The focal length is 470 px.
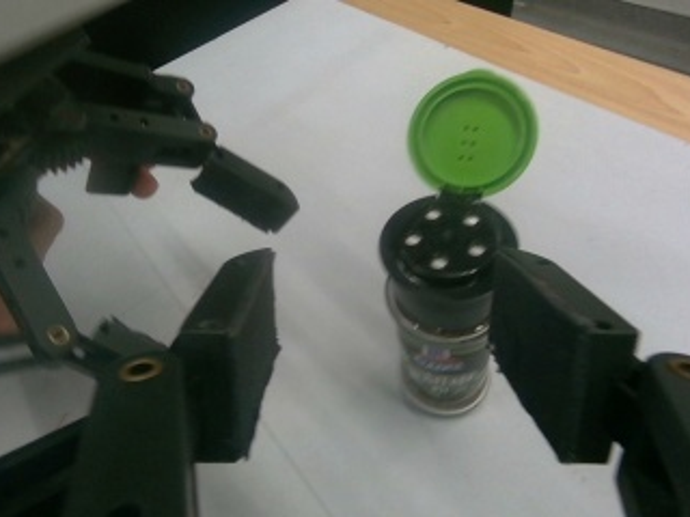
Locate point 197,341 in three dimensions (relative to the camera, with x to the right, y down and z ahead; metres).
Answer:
(-0.022, 0.012, 0.069)

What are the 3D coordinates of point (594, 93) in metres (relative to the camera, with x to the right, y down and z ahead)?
(0.190, -0.126, 0.356)

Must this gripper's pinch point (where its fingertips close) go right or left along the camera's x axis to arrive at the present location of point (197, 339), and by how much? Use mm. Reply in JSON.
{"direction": "left", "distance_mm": 30}

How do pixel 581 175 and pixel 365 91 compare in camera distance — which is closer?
pixel 581 175

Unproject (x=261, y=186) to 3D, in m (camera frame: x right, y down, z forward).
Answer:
(-0.035, -0.030, 0.195)

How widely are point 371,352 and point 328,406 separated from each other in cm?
3.4

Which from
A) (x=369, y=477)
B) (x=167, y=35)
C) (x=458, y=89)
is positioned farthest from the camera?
(x=167, y=35)

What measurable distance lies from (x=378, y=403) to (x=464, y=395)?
43 mm

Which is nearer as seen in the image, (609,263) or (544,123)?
(609,263)

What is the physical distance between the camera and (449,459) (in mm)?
199

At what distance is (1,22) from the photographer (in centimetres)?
9.2

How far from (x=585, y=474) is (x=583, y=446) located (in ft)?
0.462

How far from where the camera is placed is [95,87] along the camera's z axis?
17.5 cm

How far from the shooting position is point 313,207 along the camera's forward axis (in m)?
0.302

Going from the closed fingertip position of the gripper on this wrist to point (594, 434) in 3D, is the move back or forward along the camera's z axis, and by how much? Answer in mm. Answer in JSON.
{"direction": "back", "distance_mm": 39}

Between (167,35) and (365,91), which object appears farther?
(167,35)

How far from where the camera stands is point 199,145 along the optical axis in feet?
0.602

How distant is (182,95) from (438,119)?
106mm

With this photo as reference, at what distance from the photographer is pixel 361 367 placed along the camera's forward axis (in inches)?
9.07

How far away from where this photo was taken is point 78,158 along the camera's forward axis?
161mm

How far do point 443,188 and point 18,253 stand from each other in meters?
0.126

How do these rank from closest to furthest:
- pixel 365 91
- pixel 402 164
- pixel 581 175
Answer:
pixel 581 175
pixel 402 164
pixel 365 91

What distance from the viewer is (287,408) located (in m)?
0.223

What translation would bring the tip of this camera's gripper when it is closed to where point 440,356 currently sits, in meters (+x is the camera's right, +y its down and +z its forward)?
(0.025, 0.027, 0.050)

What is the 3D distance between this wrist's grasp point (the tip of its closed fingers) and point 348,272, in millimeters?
155

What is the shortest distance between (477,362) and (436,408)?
4.2cm

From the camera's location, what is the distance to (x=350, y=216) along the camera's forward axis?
29.3 centimetres
